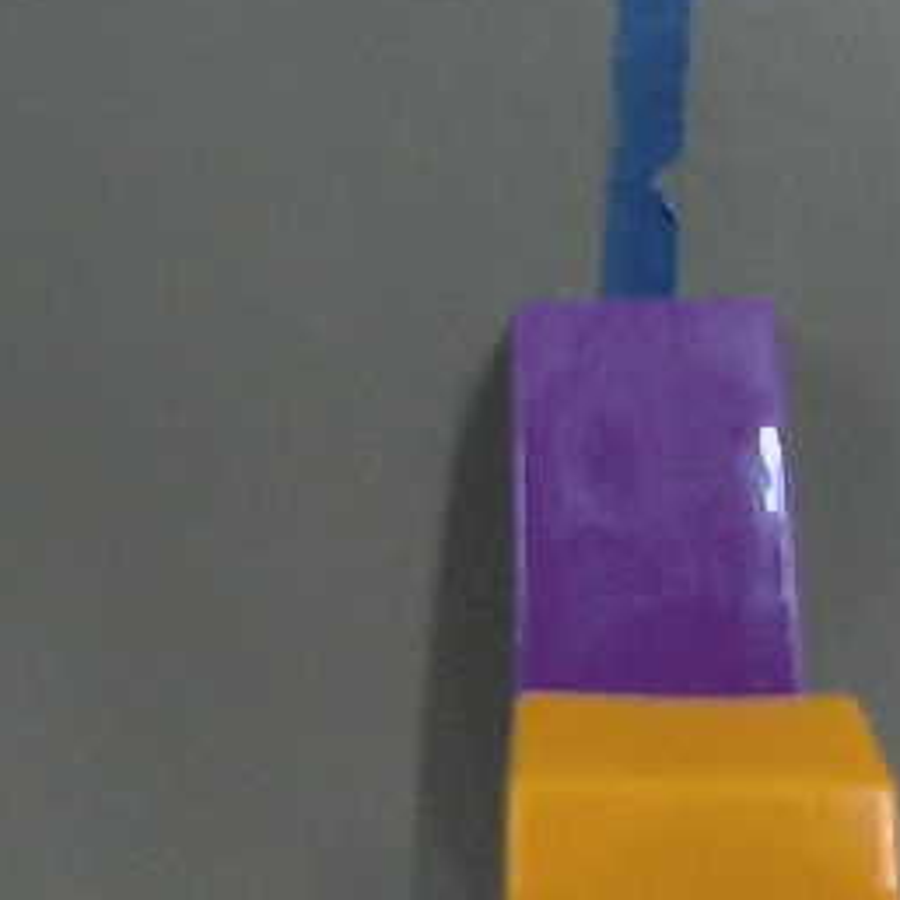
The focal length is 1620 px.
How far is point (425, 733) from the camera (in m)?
0.208
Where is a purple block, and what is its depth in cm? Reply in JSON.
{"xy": [646, 404], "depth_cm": 18.4}
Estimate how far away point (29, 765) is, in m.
0.208
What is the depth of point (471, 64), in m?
0.210
